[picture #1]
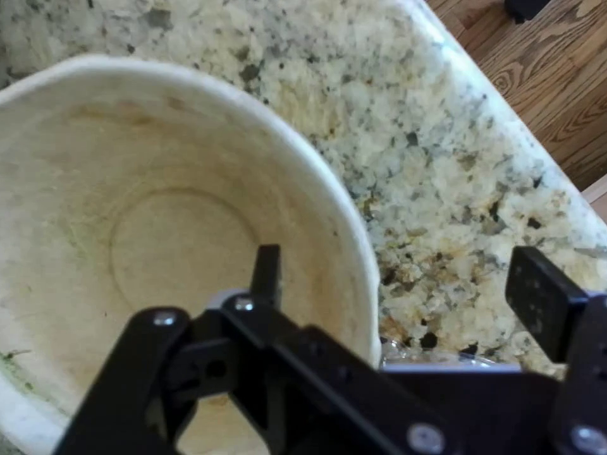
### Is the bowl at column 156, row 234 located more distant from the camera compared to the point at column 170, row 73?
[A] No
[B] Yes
B

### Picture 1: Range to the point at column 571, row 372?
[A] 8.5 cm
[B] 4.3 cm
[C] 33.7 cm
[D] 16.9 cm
A

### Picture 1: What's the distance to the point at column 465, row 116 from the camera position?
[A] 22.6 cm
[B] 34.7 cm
A

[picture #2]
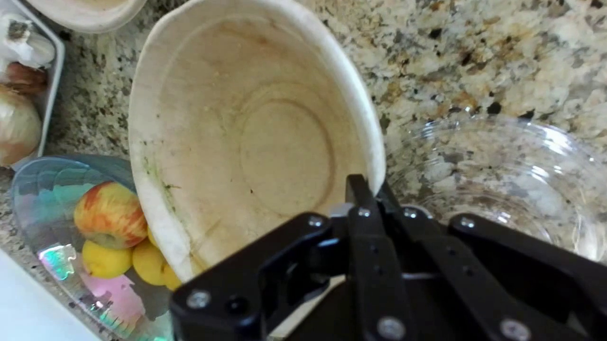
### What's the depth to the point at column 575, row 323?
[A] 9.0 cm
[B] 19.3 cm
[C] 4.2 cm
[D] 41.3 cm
A

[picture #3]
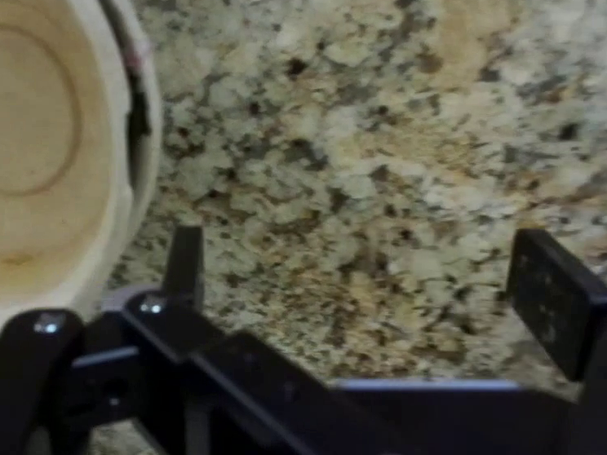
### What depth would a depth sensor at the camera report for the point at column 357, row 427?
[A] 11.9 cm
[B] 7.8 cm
B

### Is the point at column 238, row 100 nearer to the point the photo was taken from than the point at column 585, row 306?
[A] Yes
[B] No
B

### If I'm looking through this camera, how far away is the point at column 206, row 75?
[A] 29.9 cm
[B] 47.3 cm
A

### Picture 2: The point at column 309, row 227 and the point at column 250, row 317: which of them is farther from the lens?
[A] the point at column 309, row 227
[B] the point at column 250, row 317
A

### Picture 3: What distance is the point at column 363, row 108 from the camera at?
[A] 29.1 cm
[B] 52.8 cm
A

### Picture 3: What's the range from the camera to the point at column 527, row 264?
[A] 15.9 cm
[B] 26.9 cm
A

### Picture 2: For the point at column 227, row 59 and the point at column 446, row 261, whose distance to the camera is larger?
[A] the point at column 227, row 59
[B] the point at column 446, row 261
A

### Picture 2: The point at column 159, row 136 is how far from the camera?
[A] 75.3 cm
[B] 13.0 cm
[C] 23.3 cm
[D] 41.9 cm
C

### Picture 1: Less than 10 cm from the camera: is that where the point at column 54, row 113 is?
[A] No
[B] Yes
A

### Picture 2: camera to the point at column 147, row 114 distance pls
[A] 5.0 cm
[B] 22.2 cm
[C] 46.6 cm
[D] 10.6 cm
B

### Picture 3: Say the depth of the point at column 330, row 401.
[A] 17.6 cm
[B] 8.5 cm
B

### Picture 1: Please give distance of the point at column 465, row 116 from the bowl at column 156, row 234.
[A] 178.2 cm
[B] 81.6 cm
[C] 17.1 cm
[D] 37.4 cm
C

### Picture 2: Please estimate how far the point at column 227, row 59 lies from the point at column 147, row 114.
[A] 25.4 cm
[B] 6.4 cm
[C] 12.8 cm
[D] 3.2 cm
B

